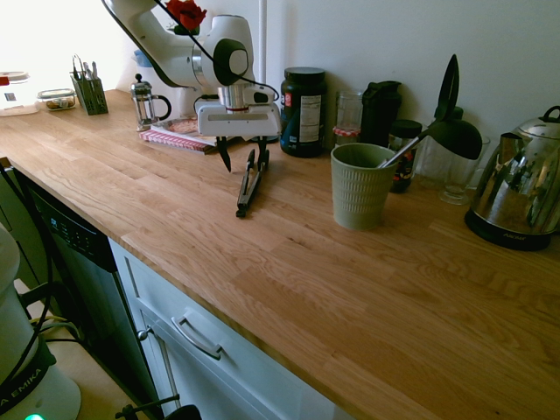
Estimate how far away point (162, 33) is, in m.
0.64
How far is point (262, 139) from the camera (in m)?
0.83
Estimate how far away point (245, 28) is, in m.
0.70
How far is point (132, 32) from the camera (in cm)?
58.0
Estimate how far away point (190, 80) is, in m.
0.67
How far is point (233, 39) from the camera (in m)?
0.66
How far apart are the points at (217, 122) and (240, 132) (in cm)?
5.8
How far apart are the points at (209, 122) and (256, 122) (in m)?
0.11
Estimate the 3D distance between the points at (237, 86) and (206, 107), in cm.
10.0
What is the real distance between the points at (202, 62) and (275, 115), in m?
0.21
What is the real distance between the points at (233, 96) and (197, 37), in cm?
13.8
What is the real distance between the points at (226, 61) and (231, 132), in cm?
20.4
